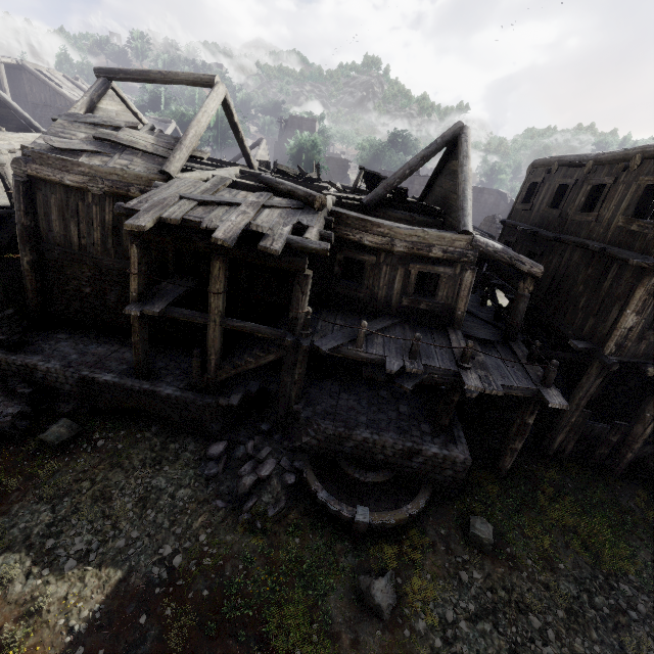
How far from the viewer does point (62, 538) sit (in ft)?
25.6

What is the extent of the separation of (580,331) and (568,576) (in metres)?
7.13

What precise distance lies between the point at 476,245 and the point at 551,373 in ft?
13.6

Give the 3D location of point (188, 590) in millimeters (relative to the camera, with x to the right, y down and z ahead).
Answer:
(-3118, 5925, 7363)

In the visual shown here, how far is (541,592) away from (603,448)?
18.3 ft

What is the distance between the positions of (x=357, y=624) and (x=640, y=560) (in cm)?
835

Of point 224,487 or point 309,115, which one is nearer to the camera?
point 224,487

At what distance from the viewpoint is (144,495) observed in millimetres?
8773

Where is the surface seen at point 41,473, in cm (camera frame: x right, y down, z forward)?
(-760, 390, 870)

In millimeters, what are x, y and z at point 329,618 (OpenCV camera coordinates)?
(57, 6472, 7254)

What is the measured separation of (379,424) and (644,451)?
8.98 m

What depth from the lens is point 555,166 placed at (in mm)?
13875

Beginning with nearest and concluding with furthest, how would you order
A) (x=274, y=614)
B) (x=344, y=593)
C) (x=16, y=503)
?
(x=274, y=614) < (x=344, y=593) < (x=16, y=503)

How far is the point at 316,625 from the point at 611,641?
6935 millimetres

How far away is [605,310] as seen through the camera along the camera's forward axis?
33.1 ft

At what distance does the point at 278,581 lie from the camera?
25.2 ft

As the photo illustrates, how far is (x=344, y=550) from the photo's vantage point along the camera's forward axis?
8352mm

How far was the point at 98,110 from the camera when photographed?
41.6 feet

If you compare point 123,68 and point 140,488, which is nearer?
point 140,488

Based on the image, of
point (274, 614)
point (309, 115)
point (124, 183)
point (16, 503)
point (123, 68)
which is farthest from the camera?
point (309, 115)

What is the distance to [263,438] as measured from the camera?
1015 centimetres

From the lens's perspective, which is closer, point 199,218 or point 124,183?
point 199,218

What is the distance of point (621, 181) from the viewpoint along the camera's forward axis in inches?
408
